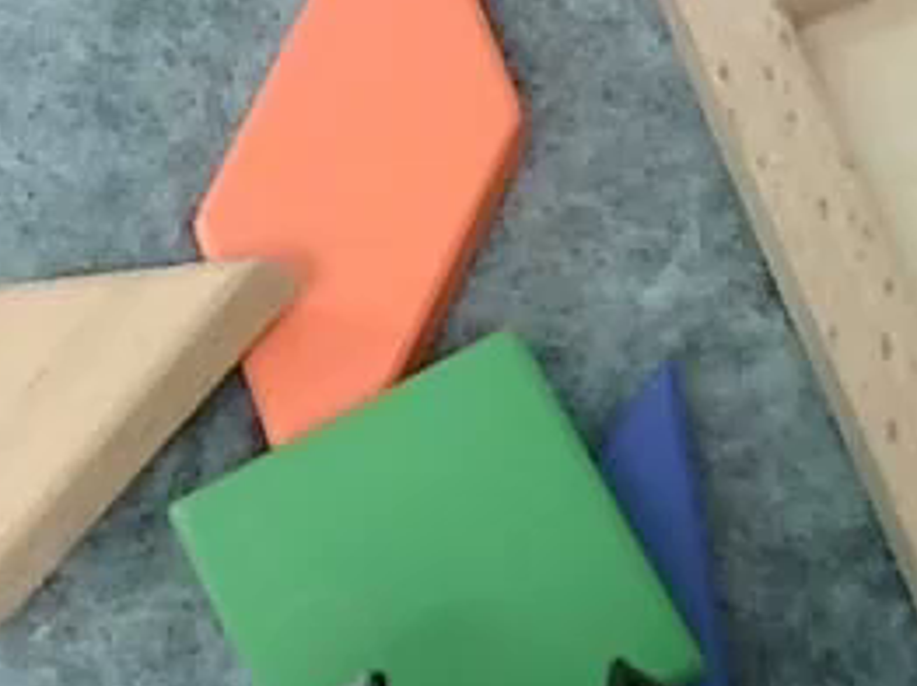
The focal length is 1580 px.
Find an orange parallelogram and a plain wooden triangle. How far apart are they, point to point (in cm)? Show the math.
Orange parallelogram: pixel (376, 141), depth ≈ 15.7 cm
Plain wooden triangle: pixel (89, 407), depth ≈ 15.3 cm
Offset across the image ≈ 3.8 cm
Depth offset = 15.7 - 15.3 = 0.4 cm
Distance = √(offset across the image² + depth offset²) = √(3.8² + 0.4²) = 3.8 cm
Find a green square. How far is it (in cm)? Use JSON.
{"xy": [428, 561], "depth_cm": 13.7}
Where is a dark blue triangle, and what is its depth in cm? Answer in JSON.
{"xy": [656, 477], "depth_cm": 14.7}
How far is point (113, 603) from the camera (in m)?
0.16
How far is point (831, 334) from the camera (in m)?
0.15
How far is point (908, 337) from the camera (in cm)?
14.9
